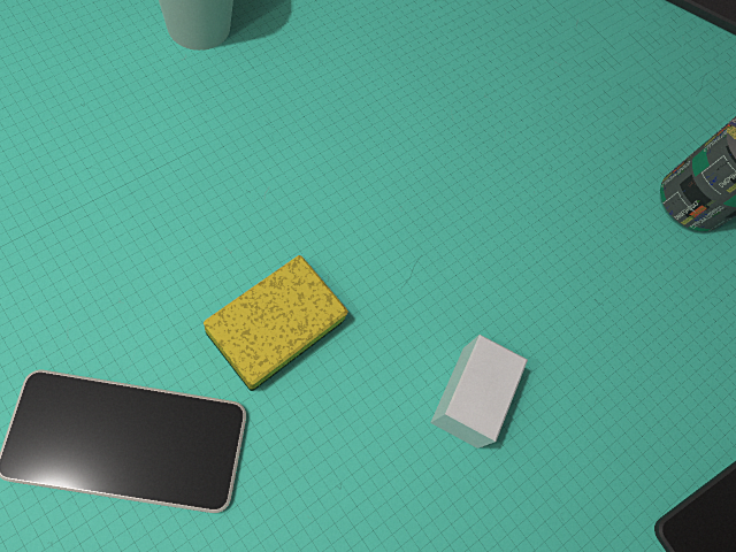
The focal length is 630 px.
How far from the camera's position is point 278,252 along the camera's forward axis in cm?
48.3

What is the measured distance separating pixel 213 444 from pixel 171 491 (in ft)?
0.13

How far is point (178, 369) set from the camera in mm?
436

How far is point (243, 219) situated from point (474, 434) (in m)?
0.23

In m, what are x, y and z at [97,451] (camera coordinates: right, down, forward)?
(-0.176, 0.114, 0.398)

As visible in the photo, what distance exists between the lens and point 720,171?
1.631 feet

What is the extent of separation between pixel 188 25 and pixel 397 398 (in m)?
0.34

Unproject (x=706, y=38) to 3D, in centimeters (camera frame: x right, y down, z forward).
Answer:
(33.7, -23.7, 65.4)

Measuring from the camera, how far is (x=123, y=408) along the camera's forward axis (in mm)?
411

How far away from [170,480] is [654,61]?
575 millimetres

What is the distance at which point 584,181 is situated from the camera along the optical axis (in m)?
0.56

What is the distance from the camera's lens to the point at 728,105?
624 mm

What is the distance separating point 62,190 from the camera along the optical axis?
1.543 ft

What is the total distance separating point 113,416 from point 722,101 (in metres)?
0.61

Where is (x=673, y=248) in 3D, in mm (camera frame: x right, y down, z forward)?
(256, -23, 549)

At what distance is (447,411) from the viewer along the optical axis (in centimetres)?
42.1

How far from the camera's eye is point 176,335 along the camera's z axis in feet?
1.46
